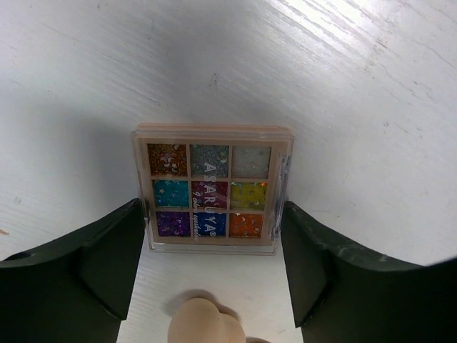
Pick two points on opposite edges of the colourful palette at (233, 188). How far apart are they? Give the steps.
Physical size ≈ 7.1 cm
Edges: (141, 186), (284, 190)
Size in pixels = √((284 − 141)² + (190 − 186)²) = 143 px
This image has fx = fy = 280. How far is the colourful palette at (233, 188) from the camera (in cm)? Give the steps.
Distance from the camera = focal length × physical size ÷ size in pixels = 280 × 7.1 ÷ 143 = 13.9 cm
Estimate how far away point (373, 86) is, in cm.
11.6
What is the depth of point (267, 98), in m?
0.120
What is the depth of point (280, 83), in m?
0.116
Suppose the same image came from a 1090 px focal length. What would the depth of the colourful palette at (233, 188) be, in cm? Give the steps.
Distance from the camera = focal length × physical size ÷ size in pixels = 1090 × 7.1 ÷ 143 = 54.1 cm
